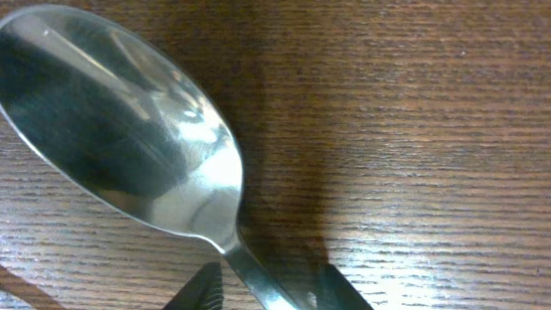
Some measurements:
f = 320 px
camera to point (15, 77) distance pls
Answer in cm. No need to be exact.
8cm.

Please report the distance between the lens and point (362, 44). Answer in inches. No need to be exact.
3in.

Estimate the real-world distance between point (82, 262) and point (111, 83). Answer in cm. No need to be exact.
6cm.

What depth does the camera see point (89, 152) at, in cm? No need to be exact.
8cm.

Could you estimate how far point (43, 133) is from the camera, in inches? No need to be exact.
3in.

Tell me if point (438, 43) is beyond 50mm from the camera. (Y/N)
Y.

